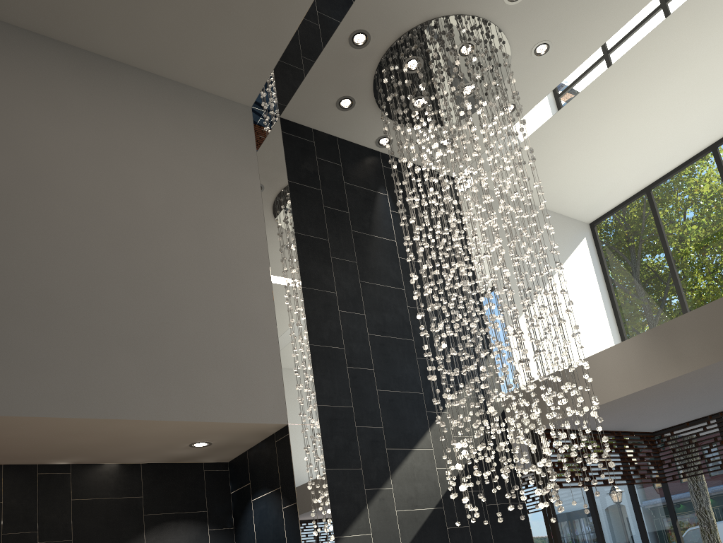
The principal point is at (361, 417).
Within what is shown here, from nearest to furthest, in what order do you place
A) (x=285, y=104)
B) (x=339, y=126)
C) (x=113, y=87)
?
(x=113, y=87), (x=285, y=104), (x=339, y=126)

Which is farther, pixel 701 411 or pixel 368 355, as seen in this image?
pixel 701 411

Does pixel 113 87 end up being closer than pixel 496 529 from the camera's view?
Yes

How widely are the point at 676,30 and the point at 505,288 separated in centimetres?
341

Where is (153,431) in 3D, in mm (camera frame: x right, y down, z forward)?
(-1575, 103, 4612)

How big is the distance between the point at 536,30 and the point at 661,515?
5541mm

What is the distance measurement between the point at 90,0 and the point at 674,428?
7.44m

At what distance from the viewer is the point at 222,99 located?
561 cm

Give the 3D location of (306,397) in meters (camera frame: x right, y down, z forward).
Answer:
(-0.47, -0.17, 5.13)

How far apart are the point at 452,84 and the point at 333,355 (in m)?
2.79

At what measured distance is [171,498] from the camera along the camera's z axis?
555 cm

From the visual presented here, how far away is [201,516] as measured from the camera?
5.66 m

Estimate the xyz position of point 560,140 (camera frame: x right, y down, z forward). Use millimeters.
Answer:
(2246, -3133, 6881)

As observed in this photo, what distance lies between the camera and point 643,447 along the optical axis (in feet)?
25.5

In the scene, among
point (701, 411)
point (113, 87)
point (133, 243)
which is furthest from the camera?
point (701, 411)

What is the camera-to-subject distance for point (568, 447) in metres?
4.46

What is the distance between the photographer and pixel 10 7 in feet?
14.9

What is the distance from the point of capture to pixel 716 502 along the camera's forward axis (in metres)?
7.20

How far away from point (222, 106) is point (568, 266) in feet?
15.7

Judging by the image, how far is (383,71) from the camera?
5.49 metres

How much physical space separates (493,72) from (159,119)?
3.11 meters

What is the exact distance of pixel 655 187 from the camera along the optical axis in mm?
7950

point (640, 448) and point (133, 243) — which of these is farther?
point (640, 448)
